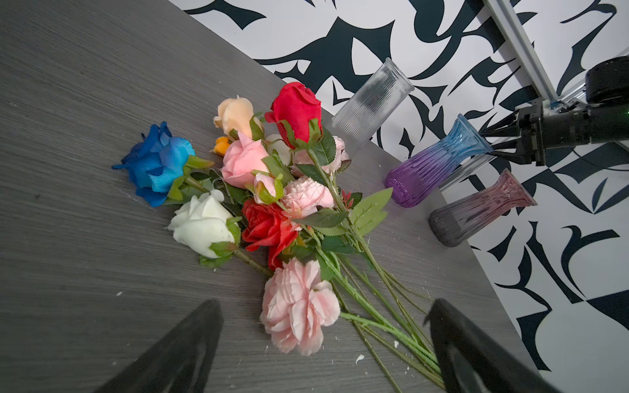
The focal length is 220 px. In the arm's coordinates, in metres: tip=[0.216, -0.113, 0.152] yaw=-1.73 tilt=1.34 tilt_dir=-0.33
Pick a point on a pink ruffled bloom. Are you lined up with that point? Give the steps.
Pink ruffled bloom: pixel (300, 303)
Spot straight below the gripper: (210, 374)
Gap right in the picture ≈ 0.047 m
Gap up in the picture ≈ 0.044 m
Picture right, in the arm's axes = (cos(yaw), sin(yaw)) = (cos(-1.73), sin(-1.73)) = (-0.159, -0.987)
Picture up, in the arm's axes = (-sin(yaw), cos(yaw)) = (0.987, -0.159)
Move = gap right * picture right + gap up * picture up = 0.047 * (-0.159, -0.987) + 0.044 * (0.987, -0.159) = (0.036, -0.053) m
New position = tip + move = (0.216, -0.113) + (0.036, -0.053) = (0.252, -0.166) m
Length of the move = sqrt(0.036^2 + (-0.053)^2) = 0.064 m
Lined up (within 0.02 m)? 0.064 >= 0.02, so no
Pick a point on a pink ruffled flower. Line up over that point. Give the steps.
Pink ruffled flower: pixel (306, 194)
Spot straight below the gripper: (210, 374)
Gap right in the picture ≈ 0.025 m
Gap up in the picture ≈ 0.130 m
Picture right, in the arm's axes = (cos(yaw), sin(yaw)) = (cos(-1.73), sin(-1.73)) = (-0.159, -0.987)
Picture up, in the arm's axes = (-sin(yaw), cos(yaw)) = (0.987, -0.159)
Move = gap right * picture right + gap up * picture up = 0.025 * (-0.159, -0.987) + 0.130 * (0.987, -0.159) = (0.124, -0.045) m
New position = tip + move = (0.216, -0.113) + (0.124, -0.045) = (0.340, -0.158) m
Length of the move = sqrt(0.124^2 + (-0.045)^2) = 0.132 m
Already lined up (within 0.02 m)? 0.132 >= 0.02, so no
